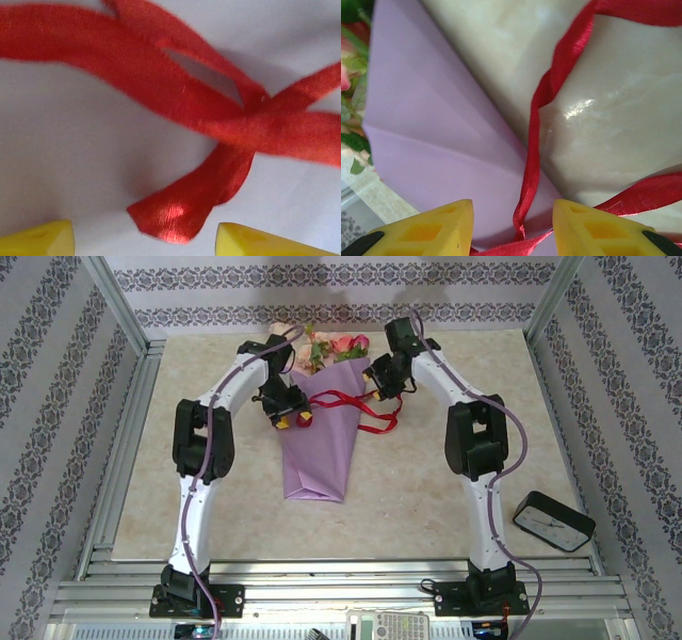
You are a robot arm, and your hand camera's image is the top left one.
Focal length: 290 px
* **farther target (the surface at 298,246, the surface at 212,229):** the surface at 212,229
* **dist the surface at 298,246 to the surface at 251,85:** 2.0 in
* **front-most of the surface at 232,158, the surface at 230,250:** the surface at 230,250
